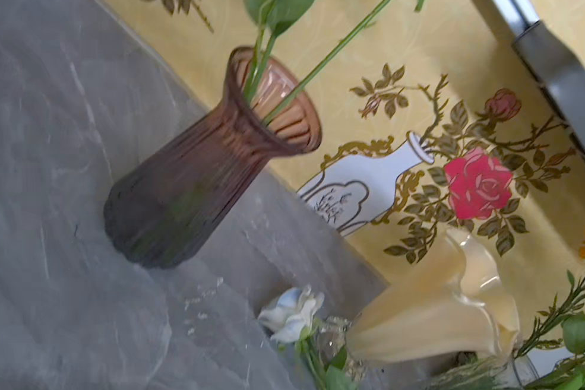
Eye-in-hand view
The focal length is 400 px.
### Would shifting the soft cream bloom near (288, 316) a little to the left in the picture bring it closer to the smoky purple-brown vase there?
Yes

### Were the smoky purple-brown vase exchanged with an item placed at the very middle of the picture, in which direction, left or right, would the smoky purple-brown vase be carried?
Right

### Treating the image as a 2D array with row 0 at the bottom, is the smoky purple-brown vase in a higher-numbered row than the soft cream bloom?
Yes

